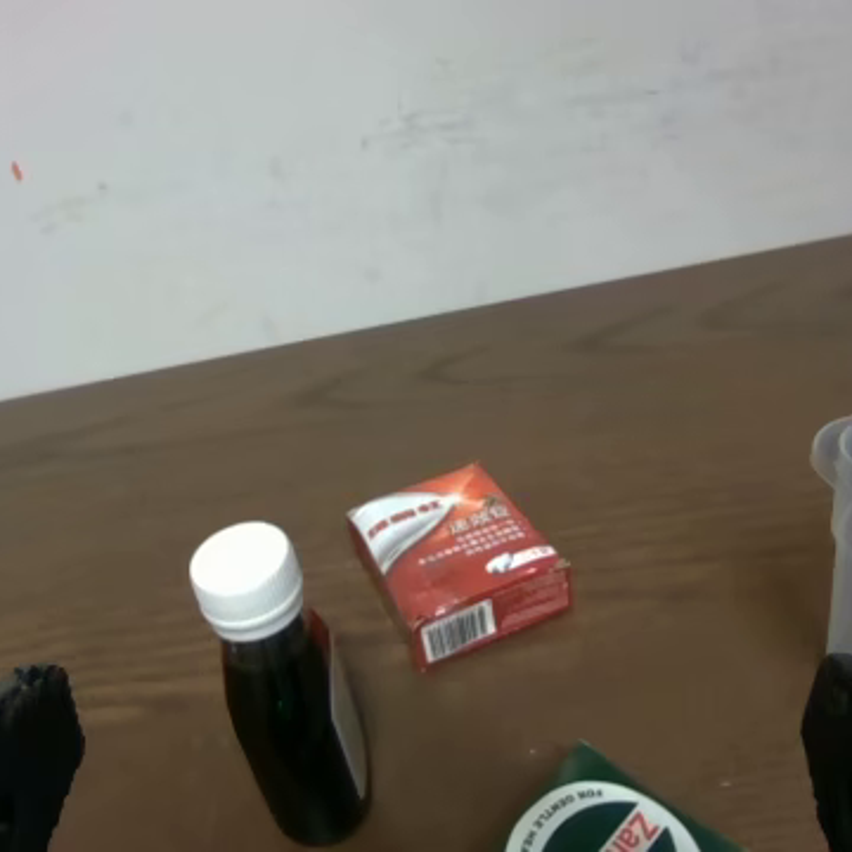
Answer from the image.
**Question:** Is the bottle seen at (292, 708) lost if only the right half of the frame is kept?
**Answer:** yes

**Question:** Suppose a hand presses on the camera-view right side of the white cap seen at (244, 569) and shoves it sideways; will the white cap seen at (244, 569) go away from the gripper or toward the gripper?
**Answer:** away from the gripper

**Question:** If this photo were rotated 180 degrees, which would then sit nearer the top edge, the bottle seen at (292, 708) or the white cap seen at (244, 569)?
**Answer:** the bottle

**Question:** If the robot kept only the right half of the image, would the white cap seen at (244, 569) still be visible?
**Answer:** no

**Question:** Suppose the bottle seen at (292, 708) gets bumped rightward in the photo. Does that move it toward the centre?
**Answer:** yes

